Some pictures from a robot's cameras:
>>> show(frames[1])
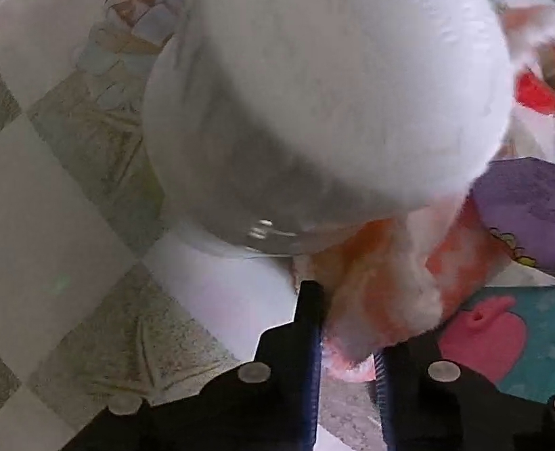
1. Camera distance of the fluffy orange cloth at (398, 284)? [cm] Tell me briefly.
Estimated at 8.3 cm.
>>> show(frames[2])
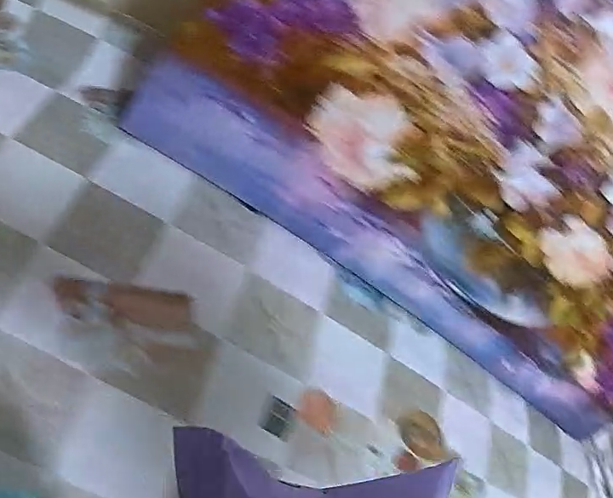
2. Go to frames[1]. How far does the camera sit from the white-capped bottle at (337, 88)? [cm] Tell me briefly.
Roughly 4.4 cm.
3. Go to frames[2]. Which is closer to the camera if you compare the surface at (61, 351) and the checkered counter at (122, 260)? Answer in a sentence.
It's the surface at (61, 351).
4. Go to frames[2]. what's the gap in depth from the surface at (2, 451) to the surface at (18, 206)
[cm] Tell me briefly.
Approximately 7.6 cm.
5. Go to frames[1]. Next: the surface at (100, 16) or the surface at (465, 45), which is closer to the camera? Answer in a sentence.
The surface at (465, 45) is closest.
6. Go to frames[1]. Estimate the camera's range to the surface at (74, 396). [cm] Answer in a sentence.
The depth is 12.0 cm.
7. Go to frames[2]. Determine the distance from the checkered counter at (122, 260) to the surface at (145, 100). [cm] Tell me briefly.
approx 12.3 cm
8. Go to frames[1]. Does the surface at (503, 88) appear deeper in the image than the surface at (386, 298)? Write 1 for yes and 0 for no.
0
